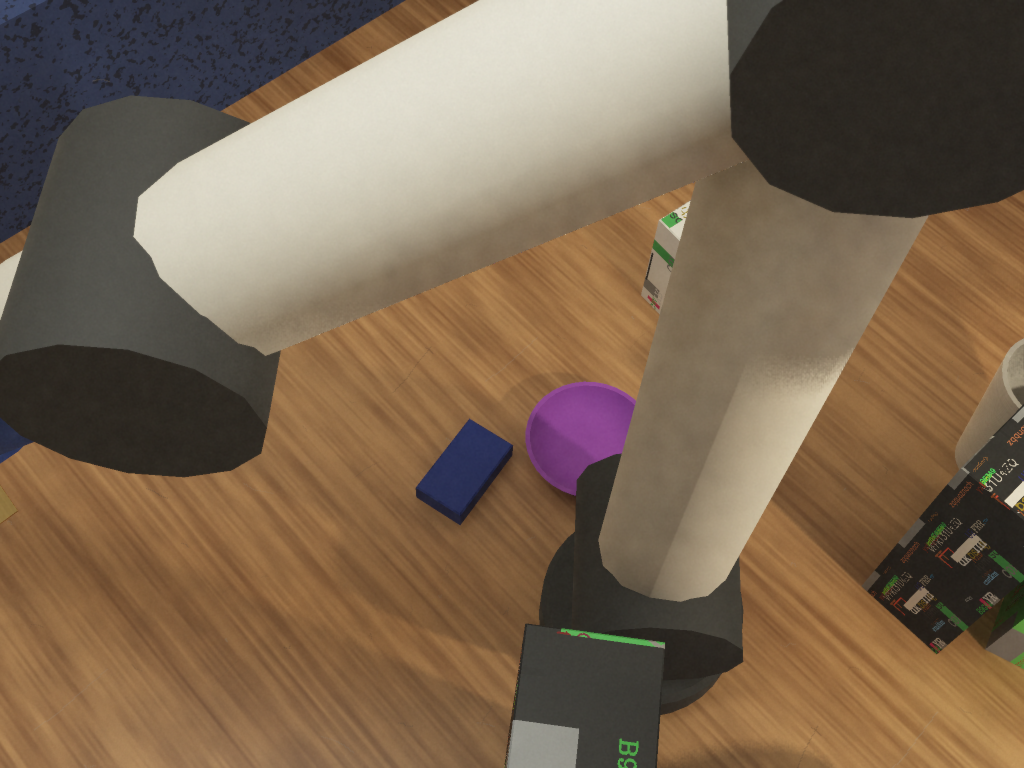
<question>narrower than 2 centimeters, the block near (464,471)? Reply YES or NO.</question>
<answer>NO</answer>
<question>For the log: distance between the bowl near (577,430) and the block near (464,471)?</question>
<answer>8.5 centimeters</answer>
<question>Distance of the bowl near (577,430) from the lens?</question>
<answer>79.8 centimeters</answer>
<question>Give me a length estimate for the block near (464,471).</question>
<answer>6.3 centimeters</answer>
